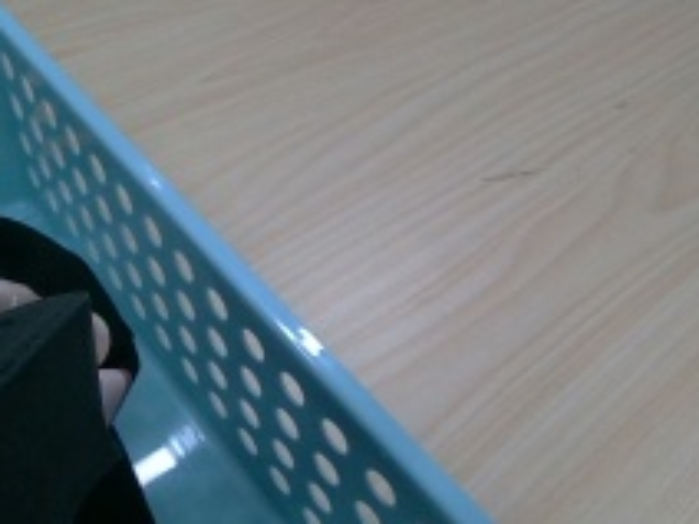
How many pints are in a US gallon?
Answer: There are 8 pints in a US gallon.
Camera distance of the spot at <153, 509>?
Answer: approximately 0.209 m
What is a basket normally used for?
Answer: It is used for holding, storing or carrying things.
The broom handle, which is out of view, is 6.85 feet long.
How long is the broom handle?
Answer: 6.85 feet
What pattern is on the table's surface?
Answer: Light wood grain
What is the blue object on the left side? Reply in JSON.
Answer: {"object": "plastic basket"}
